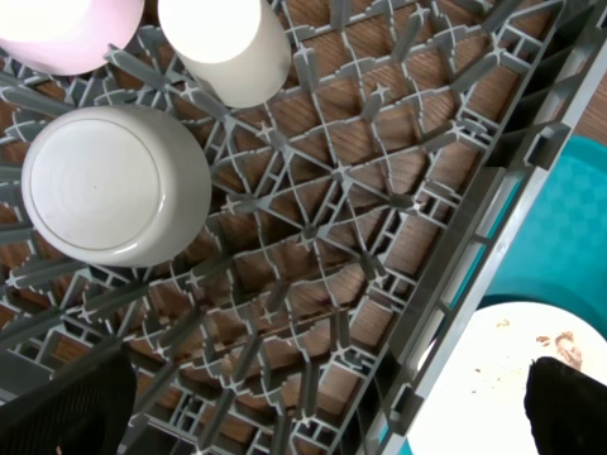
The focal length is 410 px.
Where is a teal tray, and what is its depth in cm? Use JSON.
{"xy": [605, 254], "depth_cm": 35.1}
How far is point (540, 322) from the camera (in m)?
0.35
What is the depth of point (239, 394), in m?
0.35
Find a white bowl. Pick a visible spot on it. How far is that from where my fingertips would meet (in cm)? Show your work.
Where the fingertips would meet: pixel (328, 374), depth: about 9.5 cm
White bowl: pixel (116, 172), depth: about 25.0 cm
Ahead = object depth - fingertip depth = 25.0 - 9.5 = 15.5 cm
Right of the fingertips: about -13.1 cm
Down from the fingertips: about -6.8 cm
Distance = sqrt(ahead^2 + right^2 + down^2) = sqrt(15.5^2 + (-13.1)^2 + (-6.8)^2) = 21.4 cm
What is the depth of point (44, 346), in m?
0.34
